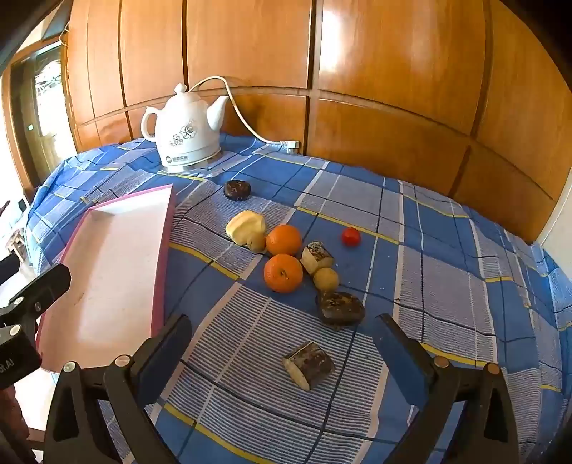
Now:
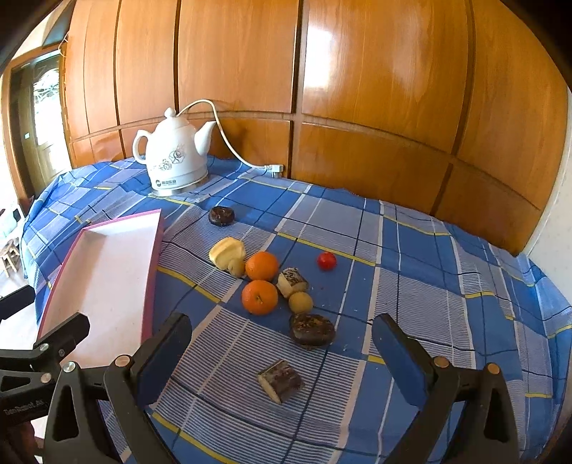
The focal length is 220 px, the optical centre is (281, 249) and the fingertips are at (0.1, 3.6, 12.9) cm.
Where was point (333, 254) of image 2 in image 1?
[356, 230]
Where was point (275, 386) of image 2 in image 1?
[304, 370]
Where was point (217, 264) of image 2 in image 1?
[234, 239]
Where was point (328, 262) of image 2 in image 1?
[351, 238]
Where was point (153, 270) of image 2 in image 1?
[165, 246]
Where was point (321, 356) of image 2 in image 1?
[349, 337]
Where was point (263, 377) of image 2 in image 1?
[291, 361]
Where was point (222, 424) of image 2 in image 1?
[243, 415]
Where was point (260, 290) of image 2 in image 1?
[284, 265]
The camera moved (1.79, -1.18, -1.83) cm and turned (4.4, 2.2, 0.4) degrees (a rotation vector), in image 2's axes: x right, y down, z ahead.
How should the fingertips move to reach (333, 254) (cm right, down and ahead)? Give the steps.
In image 1: (356, 230)
Lens distortion: too large to triangulate
Depth ~ 30.6 cm
Right of the camera = (x - centre x) * depth / focal length = (333 - 281) * 30.6 / 220 = 7.2 cm
Down from the camera = (y - centre y) * depth / focal length = (254 - 249) * 30.6 / 220 = 0.7 cm
Offset = (right, down, depth) - fingertips = (7.2, 0.7, 30.6) - (0.1, 3.6, 12.9) = (7.1, -2.9, 17.7) cm
Between the fingers? no
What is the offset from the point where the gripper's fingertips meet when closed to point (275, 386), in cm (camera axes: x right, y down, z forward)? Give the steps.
In image 1: (304, 370)
Lens distortion: too large to triangulate
Depth ~ 15.4 cm
Right of the camera ~ -0.5 cm
Down from the camera ~ 11.2 cm
Offset = (right, down, depth) - fingertips = (-0.5, 11.2, 15.4) - (0.1, 3.6, 12.9) = (-0.6, 7.6, 2.5) cm
Between the fingers? no
